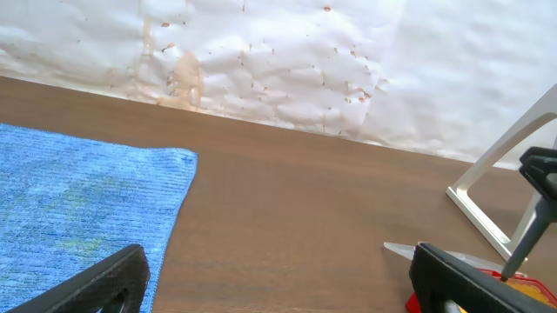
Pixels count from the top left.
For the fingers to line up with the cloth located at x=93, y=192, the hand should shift 22.4 cm to the left.
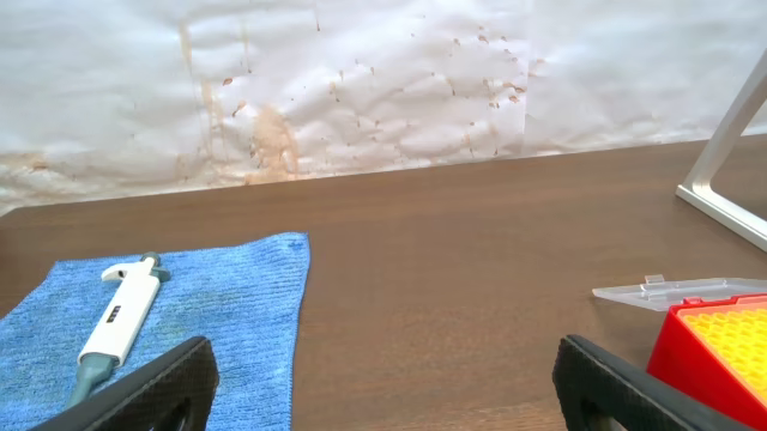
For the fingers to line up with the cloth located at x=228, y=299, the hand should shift 15.5 cm to the left.
